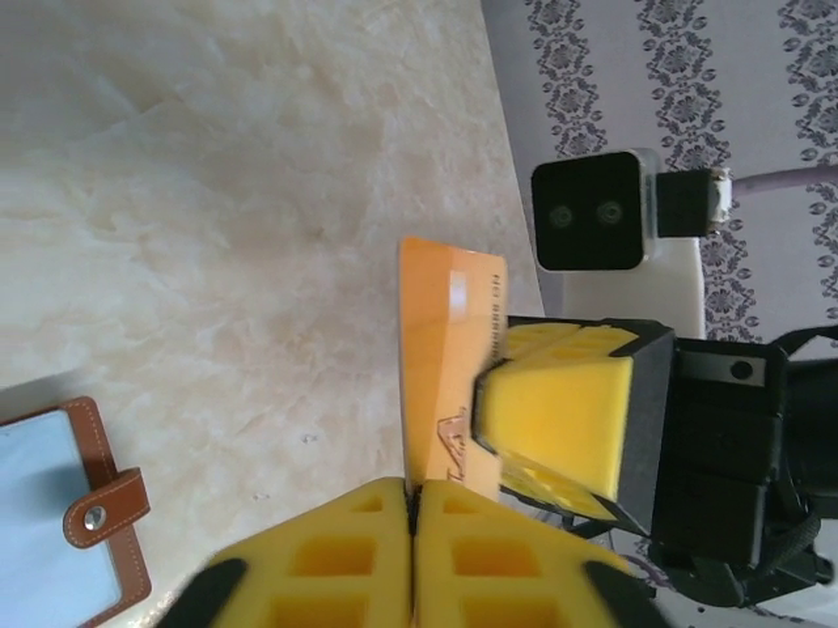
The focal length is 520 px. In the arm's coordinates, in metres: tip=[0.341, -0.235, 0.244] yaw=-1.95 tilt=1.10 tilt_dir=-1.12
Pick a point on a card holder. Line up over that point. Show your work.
Card holder: at (73, 565)
Where the gripper would land: (22, 475)
Gap right in the picture ≈ 0.028 m
Gap up in the picture ≈ -0.040 m
Picture right, in the arm's axes = (cos(yaw), sin(yaw)) = (cos(-1.95), sin(-1.95)) = (-0.370, -0.929)
Picture up, in the arm's axes = (-sin(yaw), cos(yaw)) = (0.929, -0.370)
Move = gap right × picture right + gap up × picture up = 0.028 × (-0.370, -0.929) + (-0.040) × (0.929, -0.370) = (-0.048, -0.011) m
Goal = tip + move = (0.341, -0.235) + (-0.048, -0.011) = (0.293, -0.246) m
Length of the move = √((-0.048)² + (-0.011)²) = 0.049 m
Lined up before moving (within 0.02 m)? 0.049 ≥ 0.02, so no
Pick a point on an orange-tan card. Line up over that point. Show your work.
Orange-tan card: at (452, 288)
Where the gripper would land: (22, 475)
Gap right in the picture ≈ 0.009 m
Gap up in the picture ≈ 0.043 m
Picture right, in the arm's axes = (cos(yaw), sin(yaw)) = (cos(-1.95), sin(-1.95)) = (-0.370, -0.929)
Picture up, in the arm's axes = (-sin(yaw), cos(yaw)) = (0.929, -0.370)
Move = gap right × picture right + gap up × picture up = 0.009 × (-0.370, -0.929) + 0.043 × (0.929, -0.370) = (0.037, -0.024) m
Goal = tip + move = (0.341, -0.235) + (0.037, -0.024) = (0.378, -0.259) m
Length of the move = √(0.037² + (-0.024)²) = 0.044 m
Lined up before moving (within 0.02 m)? 0.044 ≥ 0.02, so no
